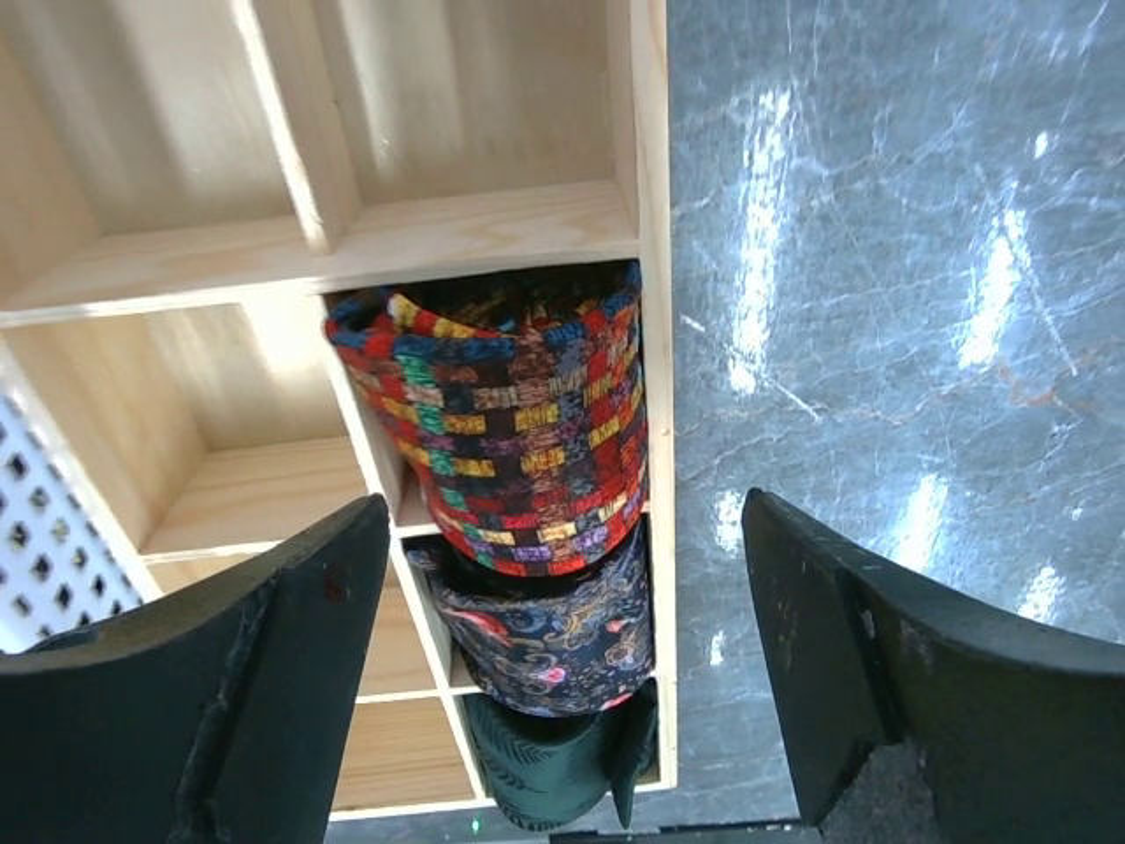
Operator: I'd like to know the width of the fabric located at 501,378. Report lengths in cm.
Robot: 6 cm
